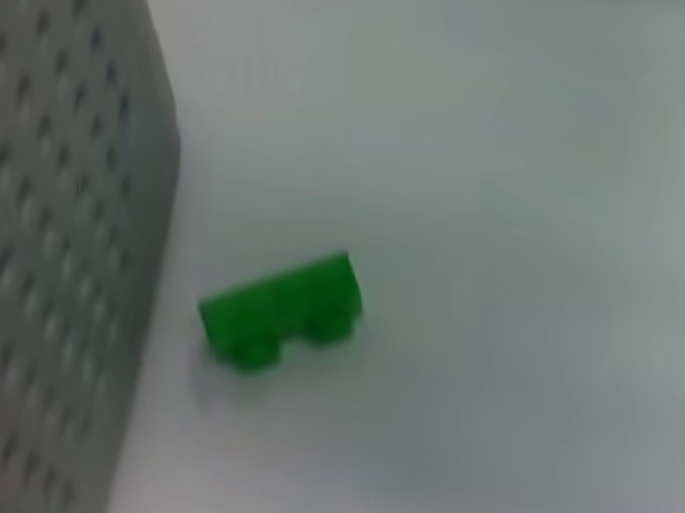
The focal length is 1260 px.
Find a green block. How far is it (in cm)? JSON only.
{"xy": [283, 312], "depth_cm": 25.1}
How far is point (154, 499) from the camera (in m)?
0.250
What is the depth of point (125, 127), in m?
0.219
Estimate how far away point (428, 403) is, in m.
0.259
